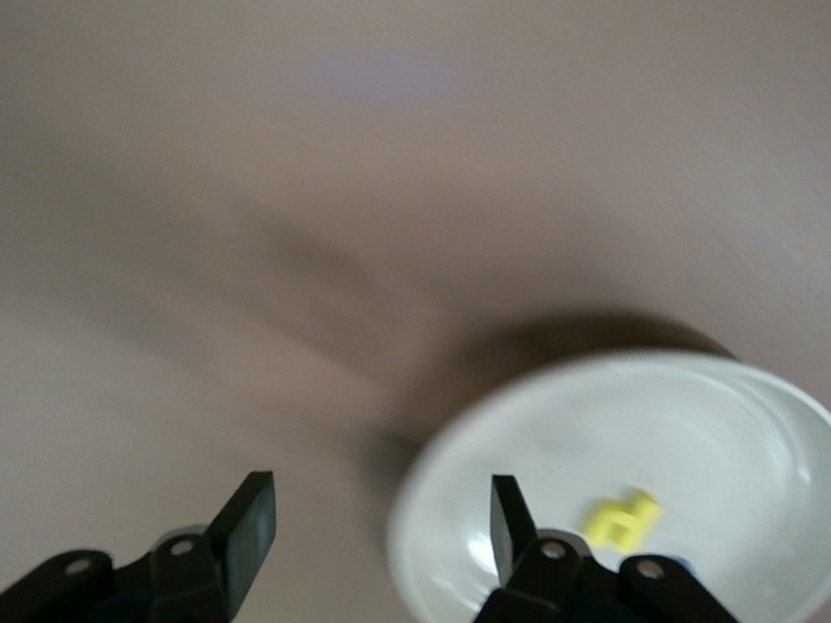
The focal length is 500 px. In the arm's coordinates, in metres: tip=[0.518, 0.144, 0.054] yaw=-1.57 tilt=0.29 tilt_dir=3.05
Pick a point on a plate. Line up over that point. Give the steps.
Plate: at (705, 434)
Going straight down, the gripper lands at: (395, 400)
Error right in the picture ≈ 0.133 m
Error up in the picture ≈ -0.013 m
Picture right, in the arm's axes = (cos(yaw), sin(yaw)) = (cos(-1.57), sin(-1.57)) = (0.001, -1.000)
Picture up, in the arm's axes = (-sin(yaw), cos(yaw)) = (1.000, 0.001)
Move = error right × picture right + error up × picture up = 0.133 × (0.001, -1.000) + (-0.013) × (1.000, 0.001) = (-0.013, -0.133) m
New position = tip + move = (0.518, 0.144) + (-0.013, -0.133) = (0.505, 0.011) m
Distance to move = √((-0.013)² + (-0.133)²) = 0.134 m
Lined up before the move (within 0.02 m)? 0.134 ≥ 0.02, so no
